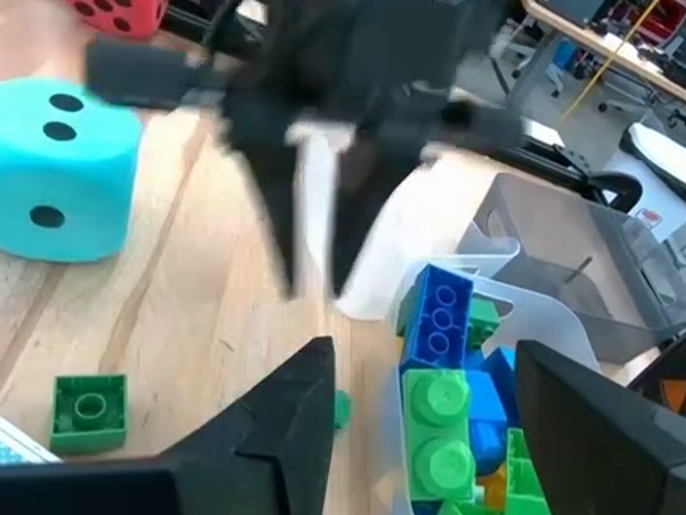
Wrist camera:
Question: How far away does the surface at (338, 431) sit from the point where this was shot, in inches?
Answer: 12.5

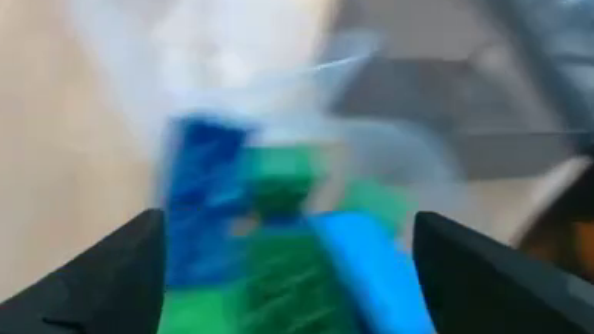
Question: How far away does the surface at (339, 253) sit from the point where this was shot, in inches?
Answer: 8.2

